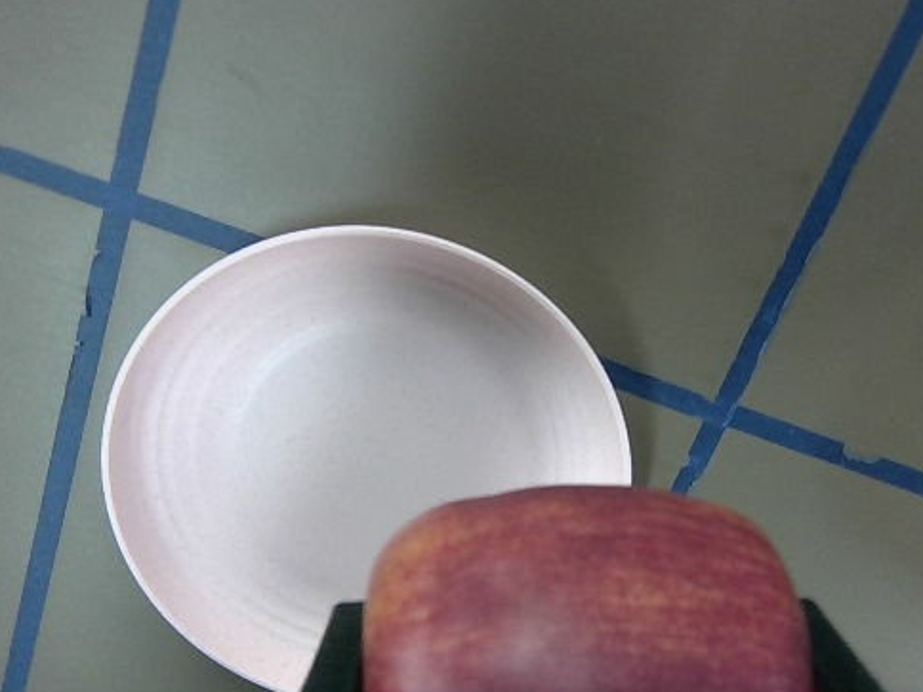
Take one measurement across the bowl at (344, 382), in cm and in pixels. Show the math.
True span ≈ 18.7 cm
Edge pixels: (125, 559), (543, 296)
Apparent span = √((543 - 125)² + (559 - 296)²) = 494 px
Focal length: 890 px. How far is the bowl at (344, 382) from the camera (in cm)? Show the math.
Depth = focal length · true span / apparent span = 890 · 18.7 / 494 = 33.7 cm
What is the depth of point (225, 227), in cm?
32.4
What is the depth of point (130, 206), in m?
0.32
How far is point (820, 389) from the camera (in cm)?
35.3
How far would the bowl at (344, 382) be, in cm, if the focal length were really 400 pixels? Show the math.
Depth = focal length · true span / apparent span = 400 · 18.7 / 494 = 15.1 cm
